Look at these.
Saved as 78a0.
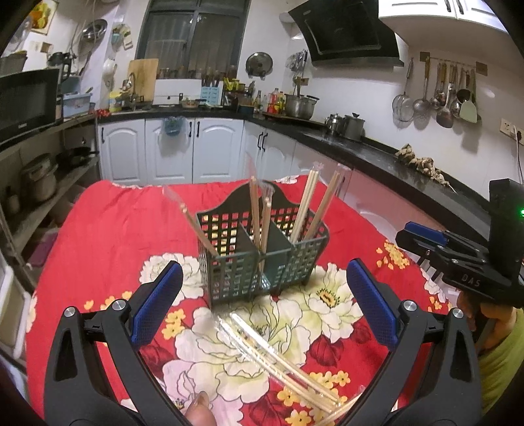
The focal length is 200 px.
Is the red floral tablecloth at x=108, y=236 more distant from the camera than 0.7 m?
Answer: no
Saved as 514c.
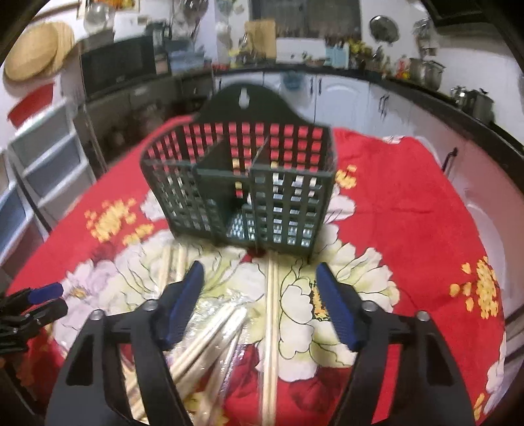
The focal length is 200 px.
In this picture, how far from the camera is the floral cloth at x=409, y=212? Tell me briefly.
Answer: Roughly 0.231 m.
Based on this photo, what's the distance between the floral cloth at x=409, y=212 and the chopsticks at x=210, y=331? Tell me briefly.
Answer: roughly 0.288 m
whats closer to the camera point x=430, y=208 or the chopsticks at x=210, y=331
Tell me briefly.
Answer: The chopsticks at x=210, y=331.
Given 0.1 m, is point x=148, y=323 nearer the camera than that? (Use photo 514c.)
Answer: yes
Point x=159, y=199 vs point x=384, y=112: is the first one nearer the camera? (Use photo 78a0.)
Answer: yes
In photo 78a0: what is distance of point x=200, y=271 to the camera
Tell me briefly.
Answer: Depth: 0.288 m.
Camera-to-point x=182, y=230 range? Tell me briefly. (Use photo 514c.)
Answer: 0.234 m or so.
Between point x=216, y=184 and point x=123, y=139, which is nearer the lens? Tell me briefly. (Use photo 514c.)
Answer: Point x=216, y=184, by the look of it.
